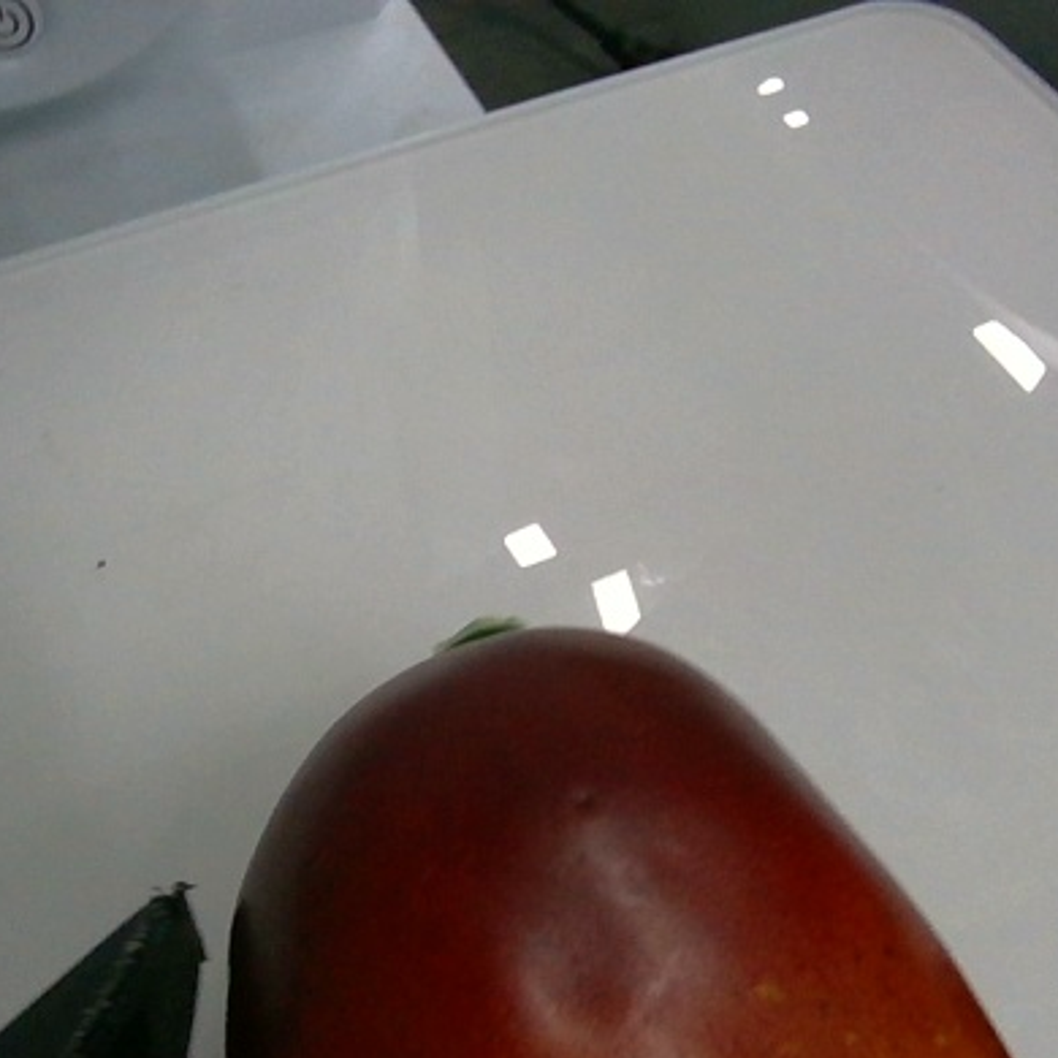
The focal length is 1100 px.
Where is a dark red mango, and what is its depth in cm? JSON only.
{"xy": [595, 1029], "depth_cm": 7.1}
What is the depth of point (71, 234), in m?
0.202
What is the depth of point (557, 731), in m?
0.087
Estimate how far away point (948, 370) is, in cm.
19.0
